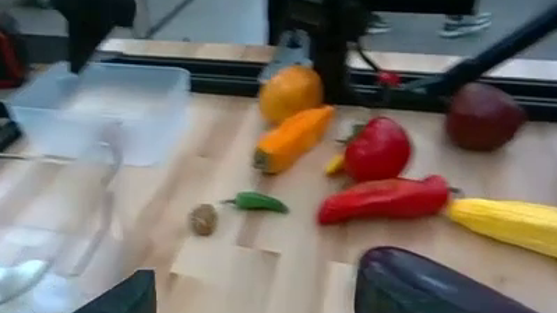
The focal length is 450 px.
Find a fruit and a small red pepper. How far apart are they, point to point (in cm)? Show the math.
Fruit: at (486, 116), depth ≈ 46.2 cm
Small red pepper: at (397, 199), depth ≈ 40.3 cm
Offset across the image ≈ 14.5 cm
Depth offset = 46.2 - 40.3 = 5.9 cm
Straight-line distance = √(offset across the image² + depth offset²) = √(14.5² + 5.9²) = 15.7 cm
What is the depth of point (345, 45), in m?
0.551
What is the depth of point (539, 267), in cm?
36.7
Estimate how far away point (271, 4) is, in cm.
85.4
